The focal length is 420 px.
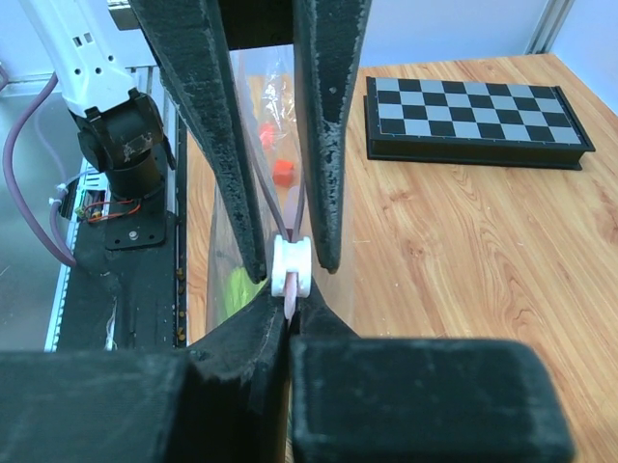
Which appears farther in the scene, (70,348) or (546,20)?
(546,20)

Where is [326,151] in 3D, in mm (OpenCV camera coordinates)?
(4, -19, 98)

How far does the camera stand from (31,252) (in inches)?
19.39

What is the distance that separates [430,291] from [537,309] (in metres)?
0.12

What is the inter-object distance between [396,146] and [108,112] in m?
0.37

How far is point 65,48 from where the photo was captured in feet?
1.24

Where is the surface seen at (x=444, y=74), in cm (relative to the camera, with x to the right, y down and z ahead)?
(24.8, -28.6, 75.0)

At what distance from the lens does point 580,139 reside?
58.5cm

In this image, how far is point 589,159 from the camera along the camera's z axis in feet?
2.02

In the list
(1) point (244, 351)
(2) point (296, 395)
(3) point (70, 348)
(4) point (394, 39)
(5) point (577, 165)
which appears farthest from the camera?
(4) point (394, 39)

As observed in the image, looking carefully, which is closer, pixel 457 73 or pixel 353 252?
pixel 353 252

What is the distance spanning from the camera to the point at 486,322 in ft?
1.47

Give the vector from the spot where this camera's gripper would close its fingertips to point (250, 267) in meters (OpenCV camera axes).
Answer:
(-0.011, -0.007, -0.037)

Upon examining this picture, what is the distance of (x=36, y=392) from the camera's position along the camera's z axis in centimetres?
3.2

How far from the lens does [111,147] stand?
0.44 meters

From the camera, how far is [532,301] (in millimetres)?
467

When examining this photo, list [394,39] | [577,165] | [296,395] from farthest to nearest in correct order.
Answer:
[394,39], [577,165], [296,395]

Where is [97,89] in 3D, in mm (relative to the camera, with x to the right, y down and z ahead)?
(-211, -142, 409)

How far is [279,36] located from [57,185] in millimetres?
536

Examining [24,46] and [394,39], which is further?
[394,39]

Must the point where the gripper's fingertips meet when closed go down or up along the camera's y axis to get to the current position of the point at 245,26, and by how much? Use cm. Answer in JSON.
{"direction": "up", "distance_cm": 8.2}

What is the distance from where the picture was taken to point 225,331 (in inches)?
3.55

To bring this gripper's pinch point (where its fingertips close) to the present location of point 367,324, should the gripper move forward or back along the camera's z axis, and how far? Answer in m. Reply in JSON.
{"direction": "forward", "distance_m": 0.296}

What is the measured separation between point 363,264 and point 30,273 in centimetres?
38.6

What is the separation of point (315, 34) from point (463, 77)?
0.76 metres

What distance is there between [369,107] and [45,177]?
0.47 m

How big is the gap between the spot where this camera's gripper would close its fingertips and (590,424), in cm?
39.7
